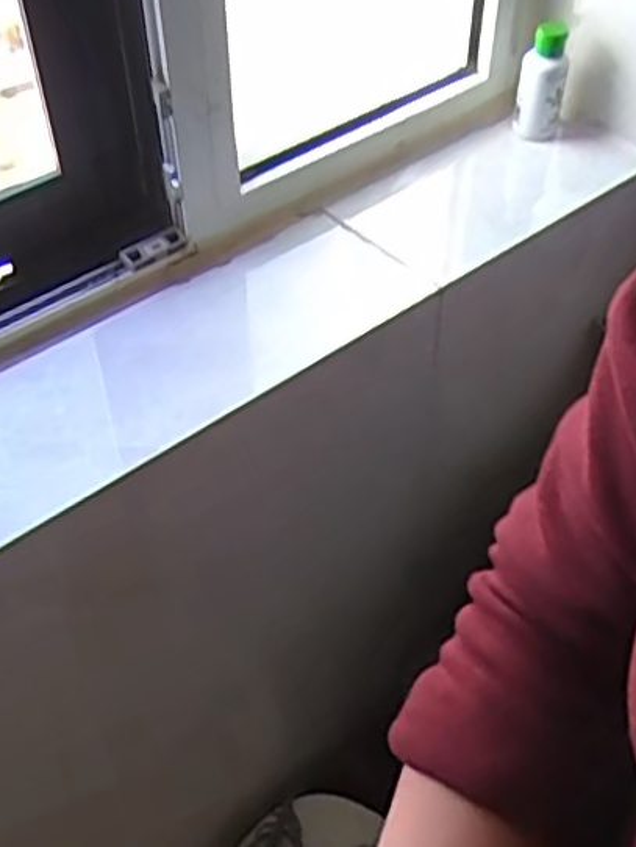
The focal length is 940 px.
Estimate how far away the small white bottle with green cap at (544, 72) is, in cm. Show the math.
Edges: (553, 19), (531, 141)
Real span: about 10.2 cm
Span in the image = sqrt((553 - 531)^2 + (141 - 19)^2) = 124 px
Depth = focal length * real span / span in the image = 940 * 10.2 / 124 = 77.3 cm
